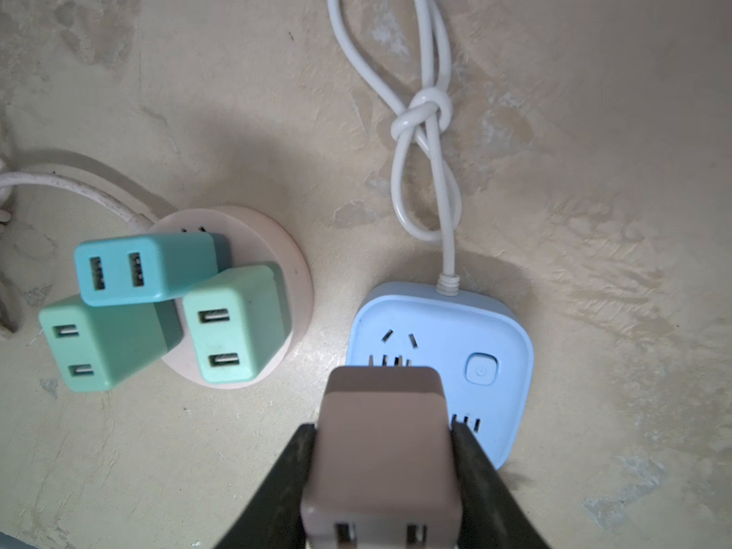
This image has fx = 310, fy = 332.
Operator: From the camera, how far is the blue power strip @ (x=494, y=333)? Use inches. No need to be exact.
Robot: Somewhere near 6in.
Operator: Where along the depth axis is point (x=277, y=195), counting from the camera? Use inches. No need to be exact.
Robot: Roughly 7in.
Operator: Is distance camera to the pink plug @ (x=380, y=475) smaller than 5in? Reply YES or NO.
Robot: YES
